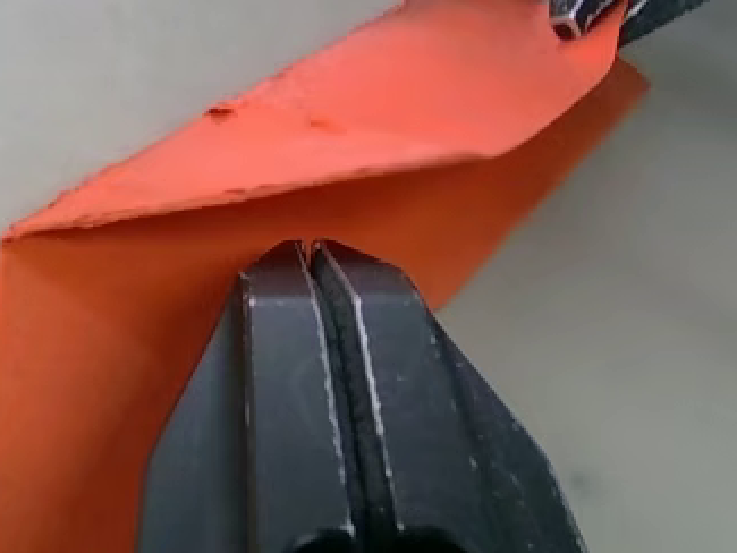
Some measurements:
closer one? the spot at (5, 406) / the spot at (493, 257)
Answer:
The spot at (5, 406)
Estimate the distance from the camera to the spot at (343, 30). Round it.
Answer:
About 6in
Please report the distance between the lens and the spot at (230, 50). Round it.
Answer:
About 5in
What depth would a depth sensor at the camera report for the spot at (466, 234)? Round it.
Answer:
About 5in
